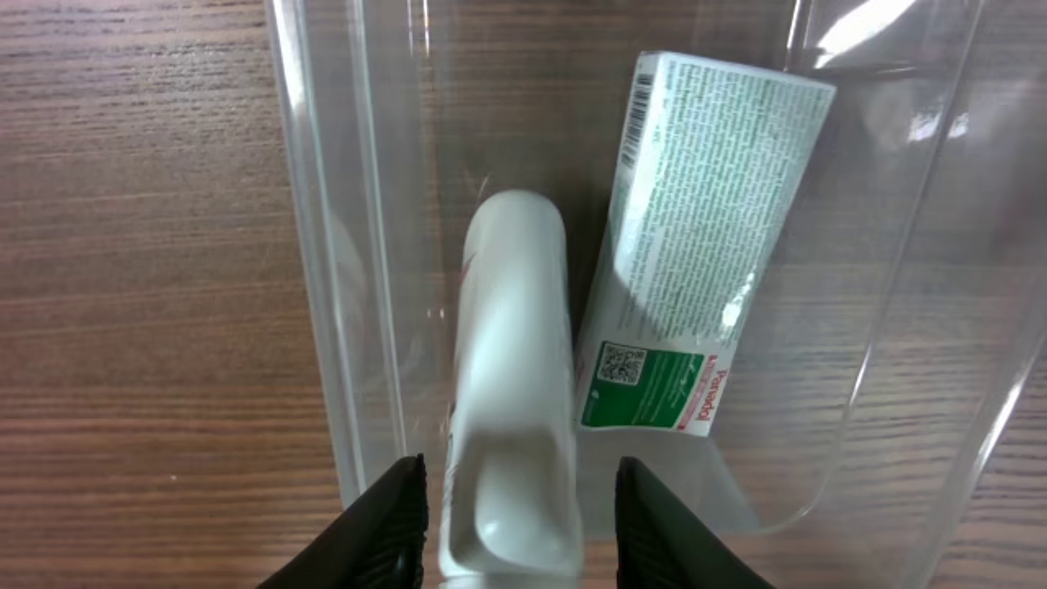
**If this photo were printed and then turned round through a full circle, which side would the white-and-green carton at (725, 120) be on, right or left?**
right

**If x were measured leftward from the right edge, which of the white-and-green carton at (725, 120) and the image centre would have the higher x, the centre or the object?**
the centre

